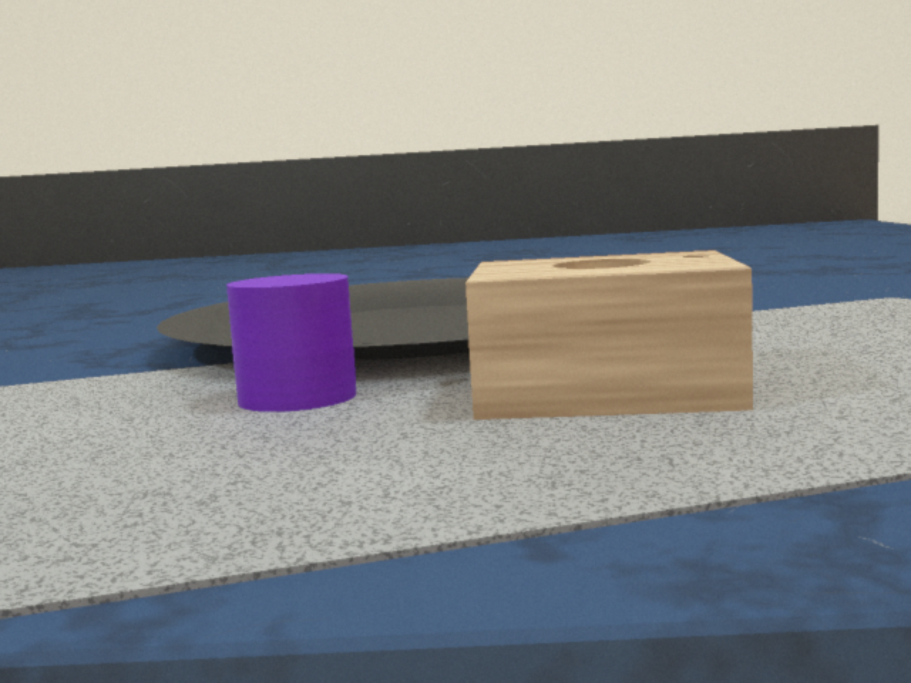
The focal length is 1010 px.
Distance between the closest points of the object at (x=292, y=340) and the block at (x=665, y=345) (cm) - 4.8 cm
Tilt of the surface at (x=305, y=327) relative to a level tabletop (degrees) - 90°
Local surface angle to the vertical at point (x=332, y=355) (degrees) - 0°
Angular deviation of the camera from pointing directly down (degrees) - 81°
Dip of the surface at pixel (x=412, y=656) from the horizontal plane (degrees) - 89°
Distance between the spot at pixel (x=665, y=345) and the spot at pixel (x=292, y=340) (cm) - 13.1 cm
